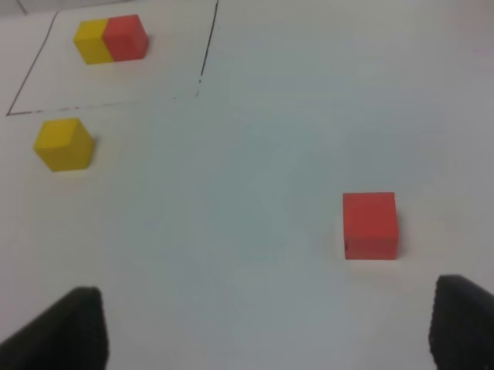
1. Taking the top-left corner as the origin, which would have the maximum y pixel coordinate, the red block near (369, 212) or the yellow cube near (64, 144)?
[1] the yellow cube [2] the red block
2
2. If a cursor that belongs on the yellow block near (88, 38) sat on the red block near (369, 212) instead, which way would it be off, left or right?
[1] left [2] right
2
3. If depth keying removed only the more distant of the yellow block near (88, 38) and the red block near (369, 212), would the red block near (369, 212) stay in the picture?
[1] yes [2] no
1
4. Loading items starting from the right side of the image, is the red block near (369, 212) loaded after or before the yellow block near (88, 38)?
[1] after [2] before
2
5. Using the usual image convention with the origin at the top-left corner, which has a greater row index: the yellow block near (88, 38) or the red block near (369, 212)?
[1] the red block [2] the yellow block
1
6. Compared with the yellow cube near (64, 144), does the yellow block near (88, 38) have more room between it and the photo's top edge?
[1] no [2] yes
1
